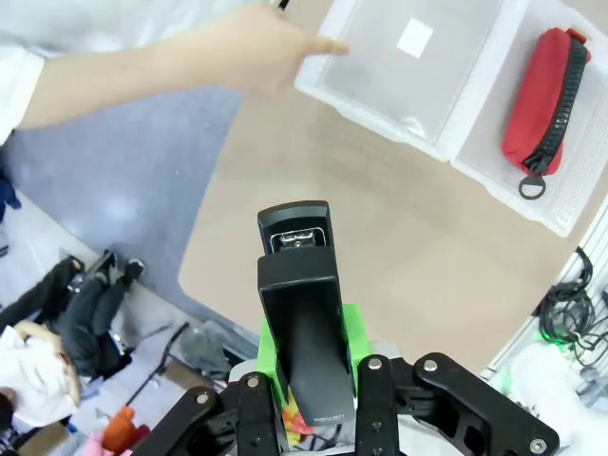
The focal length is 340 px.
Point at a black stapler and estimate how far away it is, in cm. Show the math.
Location: (296, 286)
Endpoints: (266, 321), (342, 309)
Span in the image = sqrt((342 - 266)^2 + (321 - 309)^2) = 77 px
Actual span: about 2.6 cm
Depth = focal length * actual span / span in the image = 340 * 2.6 / 77 = 11.5 cm
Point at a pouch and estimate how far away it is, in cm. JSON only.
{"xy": [541, 100], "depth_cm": 33.8}
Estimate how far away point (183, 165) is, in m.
1.286
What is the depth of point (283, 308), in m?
0.112
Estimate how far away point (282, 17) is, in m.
0.292
